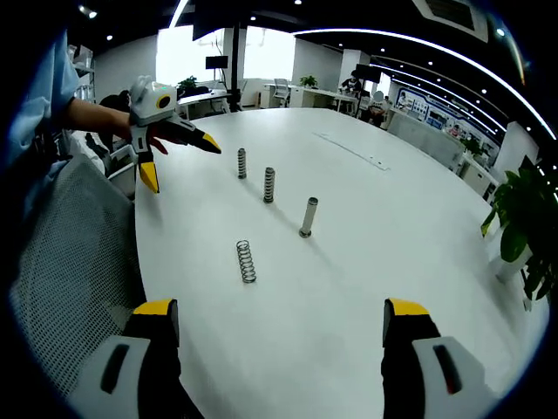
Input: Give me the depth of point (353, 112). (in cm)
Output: Approx. 333 centimeters
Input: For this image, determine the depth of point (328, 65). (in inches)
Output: Approx. 160 inches
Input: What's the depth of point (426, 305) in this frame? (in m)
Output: Approx. 0.17 meters
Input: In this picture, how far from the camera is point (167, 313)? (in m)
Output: Approx. 0.07 meters
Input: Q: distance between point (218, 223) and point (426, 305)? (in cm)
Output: Approx. 31 centimeters
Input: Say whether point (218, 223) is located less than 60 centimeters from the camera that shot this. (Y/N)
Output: Y
